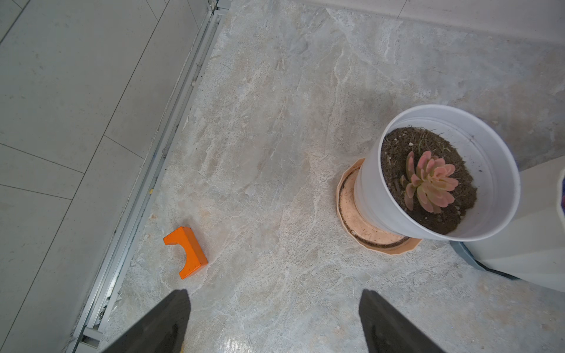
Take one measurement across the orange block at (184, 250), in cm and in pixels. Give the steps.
Physical size ≈ 5.8 cm
Opposite edges: (174, 230), (195, 271)
Apparent size = √((195 − 174)² + (271 − 230)²) = 46 px
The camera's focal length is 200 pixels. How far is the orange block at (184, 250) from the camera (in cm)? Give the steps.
Distance = focal length × physical size / apparent size = 200 × 5.8 / 46 = 25.2 cm
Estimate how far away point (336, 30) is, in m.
0.388
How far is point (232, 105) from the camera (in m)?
0.353
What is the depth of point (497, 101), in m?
0.340
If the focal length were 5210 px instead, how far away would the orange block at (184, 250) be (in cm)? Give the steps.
Distance = focal length × physical size / apparent size = 5210 × 5.8 / 46 = 656.9 cm
